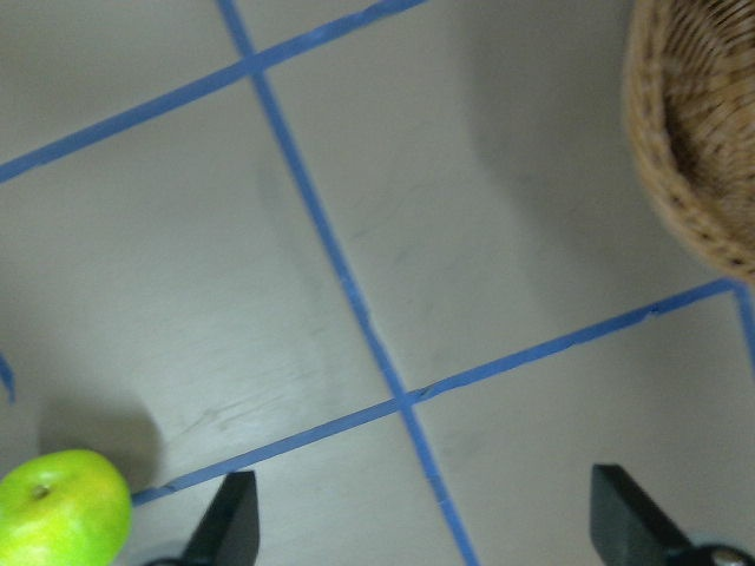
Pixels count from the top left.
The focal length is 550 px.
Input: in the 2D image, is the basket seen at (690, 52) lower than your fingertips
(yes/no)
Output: No
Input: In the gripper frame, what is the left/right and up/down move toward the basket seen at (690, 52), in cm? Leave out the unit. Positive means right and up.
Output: [+17.0, +17.4]
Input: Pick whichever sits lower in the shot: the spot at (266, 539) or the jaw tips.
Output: The spot at (266, 539)
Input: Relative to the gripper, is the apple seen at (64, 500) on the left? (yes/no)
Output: Yes
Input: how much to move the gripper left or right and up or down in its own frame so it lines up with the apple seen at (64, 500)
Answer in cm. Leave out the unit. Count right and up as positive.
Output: [-20.5, -9.4]
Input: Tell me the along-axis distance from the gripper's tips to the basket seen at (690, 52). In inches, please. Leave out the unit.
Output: 7.1
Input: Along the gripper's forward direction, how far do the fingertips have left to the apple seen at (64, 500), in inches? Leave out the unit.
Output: 6.4
